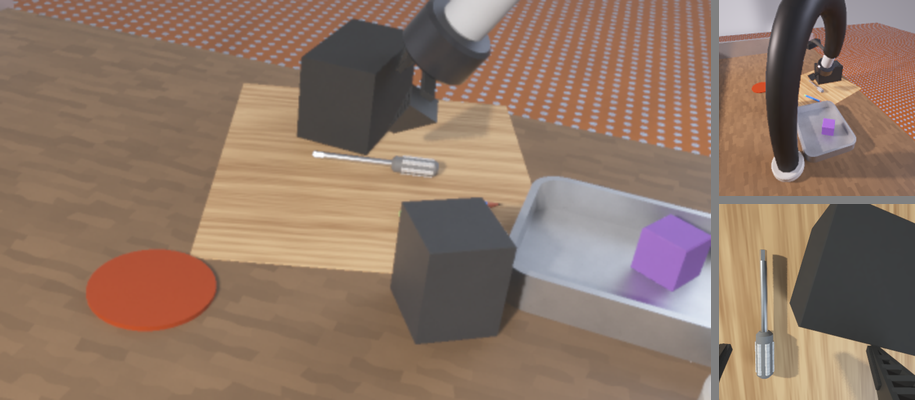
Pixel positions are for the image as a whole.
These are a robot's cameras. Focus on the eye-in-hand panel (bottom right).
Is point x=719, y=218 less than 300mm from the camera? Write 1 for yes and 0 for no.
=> 1
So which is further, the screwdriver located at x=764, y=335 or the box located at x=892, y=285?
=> the screwdriver
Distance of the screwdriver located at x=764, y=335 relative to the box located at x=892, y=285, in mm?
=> 119mm
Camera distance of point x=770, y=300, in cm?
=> 18.6cm
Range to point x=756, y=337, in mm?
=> 176mm
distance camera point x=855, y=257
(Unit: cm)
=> 10.6cm
